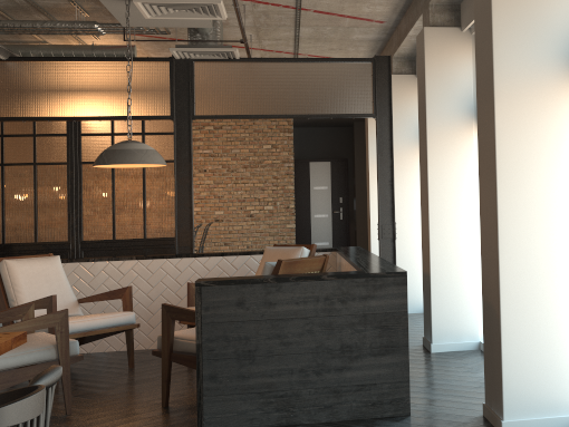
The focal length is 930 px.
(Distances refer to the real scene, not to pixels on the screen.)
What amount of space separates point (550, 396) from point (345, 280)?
1.33 metres

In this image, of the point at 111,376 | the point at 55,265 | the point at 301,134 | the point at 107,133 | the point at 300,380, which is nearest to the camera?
the point at 300,380

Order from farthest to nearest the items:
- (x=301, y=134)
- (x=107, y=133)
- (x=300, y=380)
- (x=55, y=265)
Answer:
(x=301, y=134), (x=107, y=133), (x=55, y=265), (x=300, y=380)

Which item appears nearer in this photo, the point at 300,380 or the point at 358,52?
the point at 300,380

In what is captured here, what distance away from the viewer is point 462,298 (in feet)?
24.7

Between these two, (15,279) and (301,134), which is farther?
(301,134)

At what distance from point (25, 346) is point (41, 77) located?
13.3 feet

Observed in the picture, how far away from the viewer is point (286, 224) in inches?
564

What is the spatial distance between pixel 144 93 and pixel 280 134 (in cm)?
494

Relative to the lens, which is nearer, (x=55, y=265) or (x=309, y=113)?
(x=55, y=265)

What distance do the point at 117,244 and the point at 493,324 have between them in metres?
6.35

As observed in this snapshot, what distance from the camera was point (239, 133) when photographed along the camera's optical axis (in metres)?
14.3

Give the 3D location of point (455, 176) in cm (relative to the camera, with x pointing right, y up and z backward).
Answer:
(140, 30, -753)

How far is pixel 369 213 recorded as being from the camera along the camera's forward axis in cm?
1319

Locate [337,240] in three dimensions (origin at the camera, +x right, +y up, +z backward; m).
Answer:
(0.98, -0.48, -16.84)

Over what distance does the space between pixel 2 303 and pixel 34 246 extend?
287 centimetres

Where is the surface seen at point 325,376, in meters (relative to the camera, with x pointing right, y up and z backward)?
(0.25, -0.92, -5.35)

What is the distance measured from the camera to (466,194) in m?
7.53

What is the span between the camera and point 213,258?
8.81 metres

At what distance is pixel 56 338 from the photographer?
6.14 meters

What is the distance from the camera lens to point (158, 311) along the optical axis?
8809 millimetres

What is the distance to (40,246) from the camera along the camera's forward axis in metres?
10.6

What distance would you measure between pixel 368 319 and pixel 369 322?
0.07 feet
